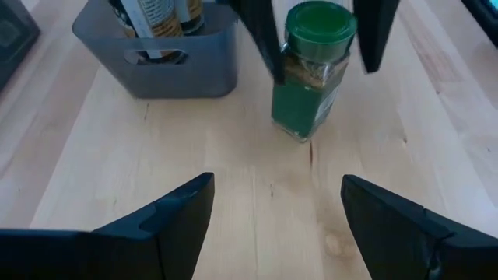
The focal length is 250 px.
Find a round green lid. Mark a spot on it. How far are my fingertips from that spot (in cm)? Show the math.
Where the fingertips would meet: at (274, 187), depth ≈ 11.0 cm
Round green lid: at (320, 22), depth ≈ 15.2 cm
Ahead = object depth - fingertip depth = 15.2 - 11.0 = 4.2 cm
Right of the fingertips ≈ 3.2 cm
Down from the fingertips ≈ -9.2 cm
Total distance = √(ahead² + right² + down²) = √(4.2² + 3.2² + (-9.2)²) = 10.6 cm
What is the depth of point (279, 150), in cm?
22.9
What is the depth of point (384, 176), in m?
0.21
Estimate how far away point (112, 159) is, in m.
0.23
